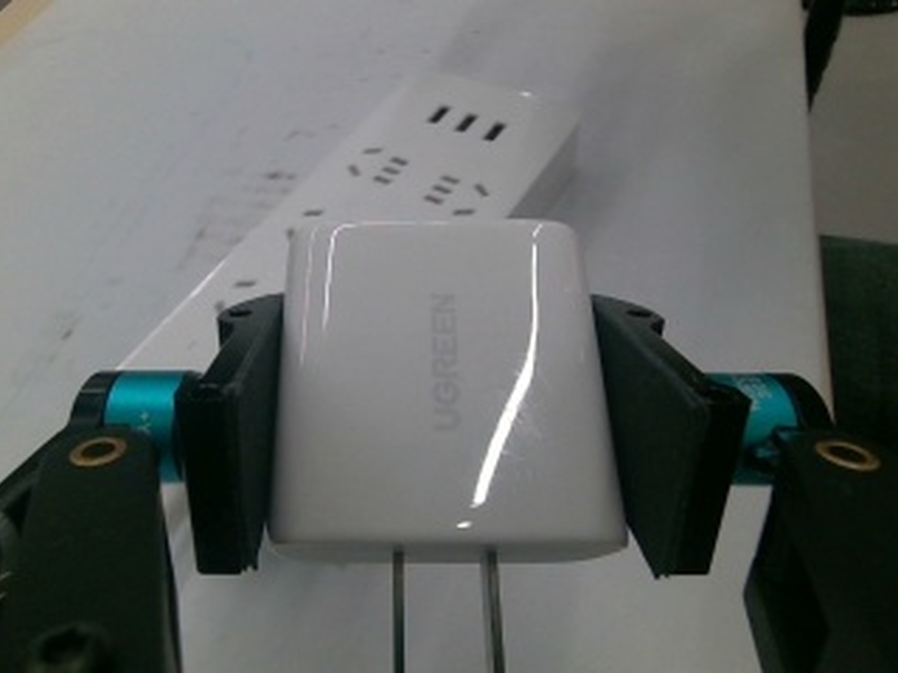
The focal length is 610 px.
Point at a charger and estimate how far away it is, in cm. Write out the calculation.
Pixel: (447, 458)
Opposite edges: (282, 389), (601, 389)
Size in the image = 601 - 282 = 319 px
Actual size ≈ 4.6 cm
Depth = focal length · actual size / size in the image = 610 · 4.6 / 319 = 8.8 cm
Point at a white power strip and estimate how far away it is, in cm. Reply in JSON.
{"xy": [458, 152], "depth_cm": 25.7}
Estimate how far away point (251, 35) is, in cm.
39.4
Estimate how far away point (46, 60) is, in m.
0.41
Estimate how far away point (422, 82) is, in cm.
28.8
